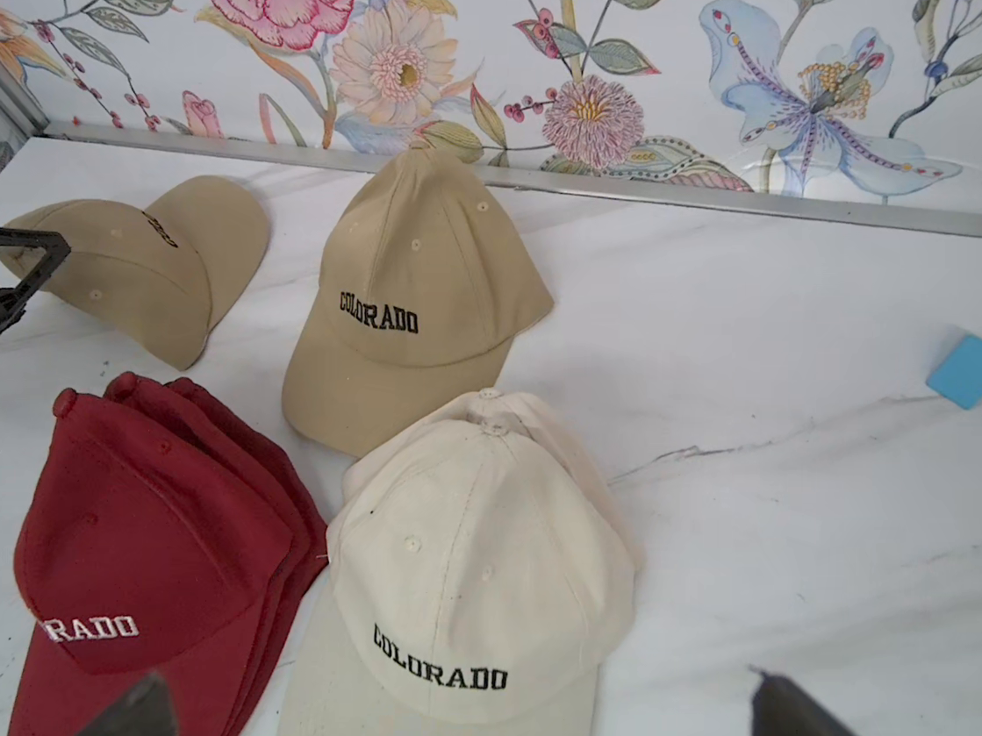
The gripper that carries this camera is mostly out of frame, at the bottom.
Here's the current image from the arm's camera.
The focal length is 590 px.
Are my finger tips less than 40 cm off from the soft tan cloth baseball cap at (x=470, y=618)? yes
